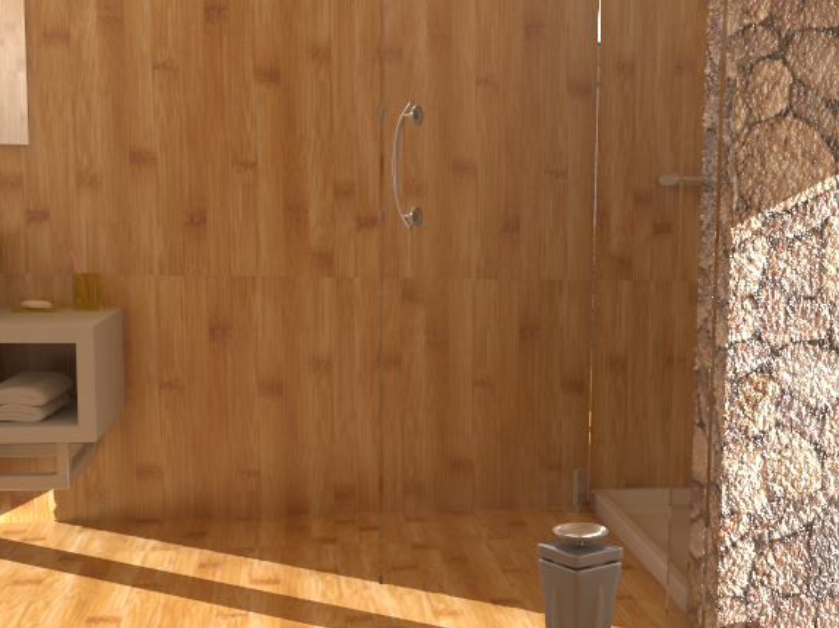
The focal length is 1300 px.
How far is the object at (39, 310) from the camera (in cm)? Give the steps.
Opposite edges: (10, 308), (61, 309)
Actual size ≈ 12.9 cm
Size in pixels = √((61 - 10)² + (309 - 308)²) = 51 px
Depth = focal length · actual size / size in pixels = 1300 · 12.9 / 51 = 328.8 cm
